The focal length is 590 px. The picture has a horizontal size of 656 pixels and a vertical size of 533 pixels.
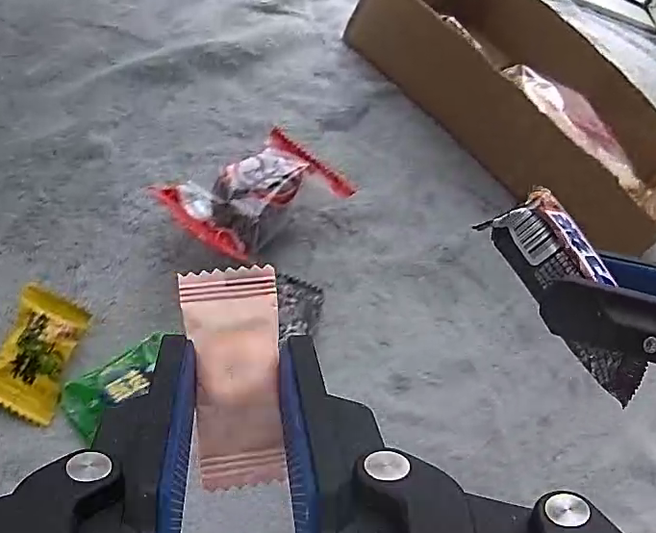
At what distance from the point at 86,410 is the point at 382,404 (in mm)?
121

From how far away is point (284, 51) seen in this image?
1.154 ft

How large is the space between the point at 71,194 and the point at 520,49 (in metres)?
0.392

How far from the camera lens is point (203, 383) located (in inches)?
4.87

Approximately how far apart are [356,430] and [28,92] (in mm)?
245

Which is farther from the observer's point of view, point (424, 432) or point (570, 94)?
point (570, 94)

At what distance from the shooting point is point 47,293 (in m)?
0.199

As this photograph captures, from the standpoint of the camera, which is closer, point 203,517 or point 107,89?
point 203,517

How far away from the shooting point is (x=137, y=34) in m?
0.307

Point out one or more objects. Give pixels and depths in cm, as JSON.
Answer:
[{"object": "pink sachet", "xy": [235, 379], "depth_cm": 12.5}]

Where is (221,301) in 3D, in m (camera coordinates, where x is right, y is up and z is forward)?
(-0.023, -0.008, 0.130)

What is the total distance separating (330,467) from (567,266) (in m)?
0.123

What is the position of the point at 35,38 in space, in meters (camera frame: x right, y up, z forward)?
(-0.156, 0.121, 0.273)

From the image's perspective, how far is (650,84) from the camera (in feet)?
2.095

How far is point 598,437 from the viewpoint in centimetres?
28.9

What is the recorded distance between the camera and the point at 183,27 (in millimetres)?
329

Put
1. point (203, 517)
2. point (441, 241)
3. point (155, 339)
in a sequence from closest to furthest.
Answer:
point (203, 517), point (155, 339), point (441, 241)

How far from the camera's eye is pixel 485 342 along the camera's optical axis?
0.290 m
